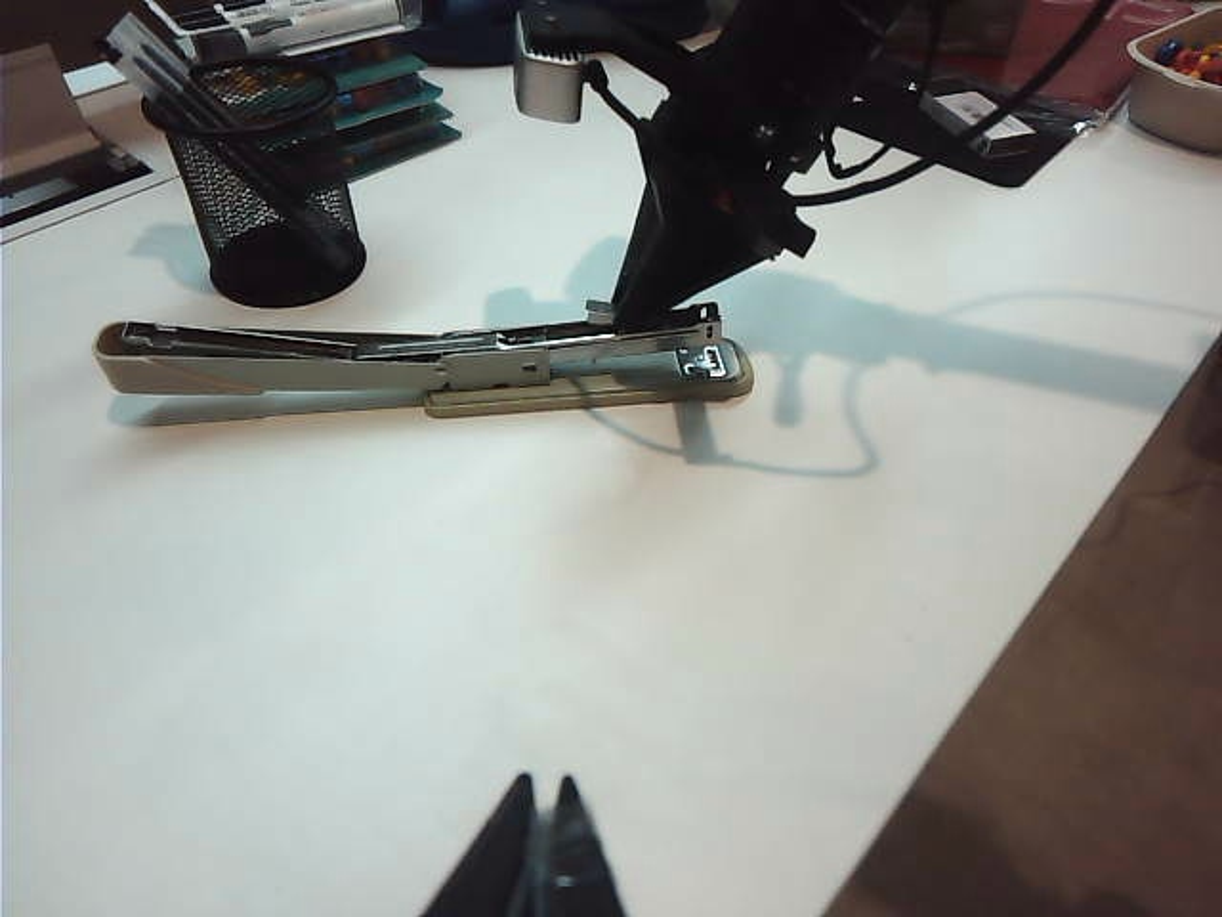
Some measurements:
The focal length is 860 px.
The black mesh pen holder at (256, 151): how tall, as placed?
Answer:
roughly 0.093 meters
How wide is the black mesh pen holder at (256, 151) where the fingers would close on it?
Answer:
roughly 0.075 meters
